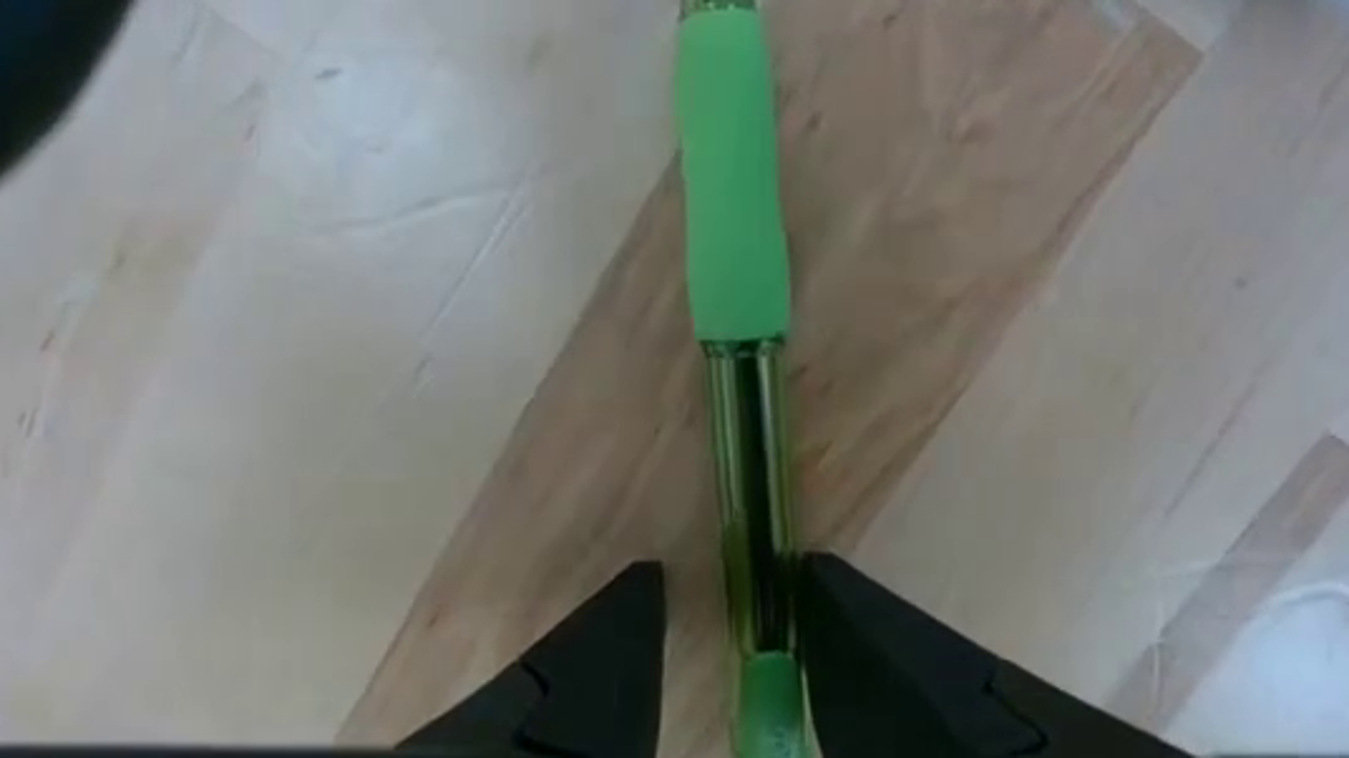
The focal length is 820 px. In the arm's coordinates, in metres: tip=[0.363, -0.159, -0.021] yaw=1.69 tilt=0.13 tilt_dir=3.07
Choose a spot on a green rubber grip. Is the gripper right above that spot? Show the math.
Green rubber grip: at (723, 61)
Where the gripper would land: (735, 598)
Offset right in the picture ≈ -0.004 m
Offset up in the picture ≈ 0.062 m
Picture right, in the arm's axes = (cos(yaw), sin(yaw)) = (cos(1.69), sin(1.69)) = (-0.119, 0.993)
Picture up, in the arm's axes = (-sin(yaw), cos(yaw)) = (-0.993, -0.119)
Move = offset right * picture right + offset up * picture up = -0.004 * (-0.119, 0.993) + 0.062 * (-0.993, -0.119) = (-0.061, -0.011) m
New position = tip + move = (0.363, -0.159) + (-0.061, -0.011) = (0.302, -0.170) m
Distance to move = sqrt((-0.061)^2 + (-0.011)^2) = 0.062 m
Lined up (within 0.02 m)? 0.062 >= 0.02, so no
